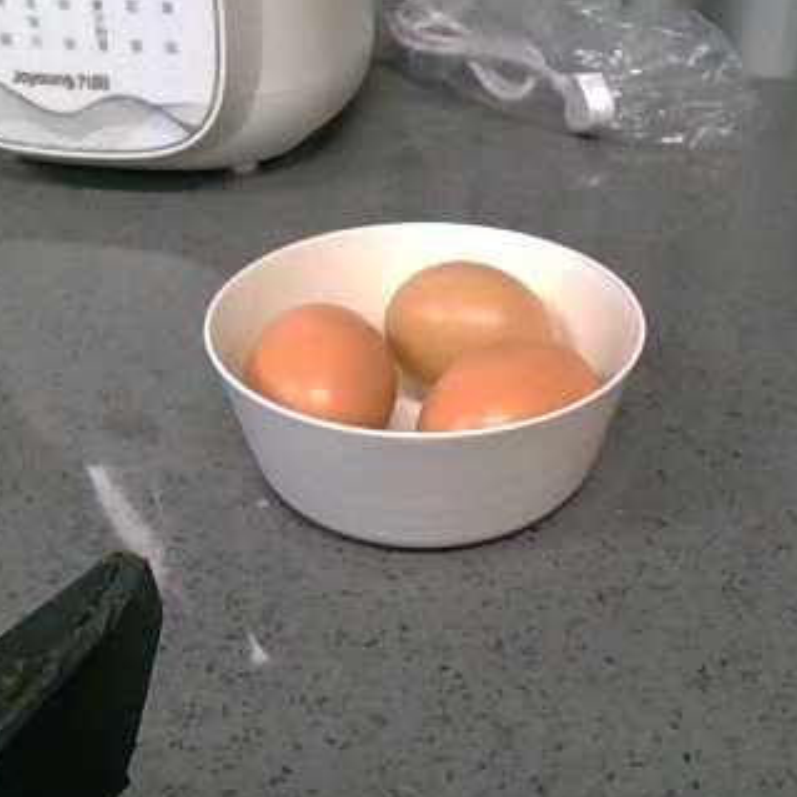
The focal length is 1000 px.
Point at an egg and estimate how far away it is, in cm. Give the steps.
Position in the image: (321, 361)
Opposite edges: (256, 342), (396, 380)
Span in pixels = √((396 - 256)² + (380 - 342)²) = 145 px
Actual span ≈ 3.9 cm
Distance = focal length · actual span / span in pixels = 1000 · 3.9 / 145 = 26.9 cm
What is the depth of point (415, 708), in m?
0.216
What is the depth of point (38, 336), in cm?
35.4
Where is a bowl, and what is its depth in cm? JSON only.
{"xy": [393, 485], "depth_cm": 23.6}
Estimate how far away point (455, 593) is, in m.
0.246
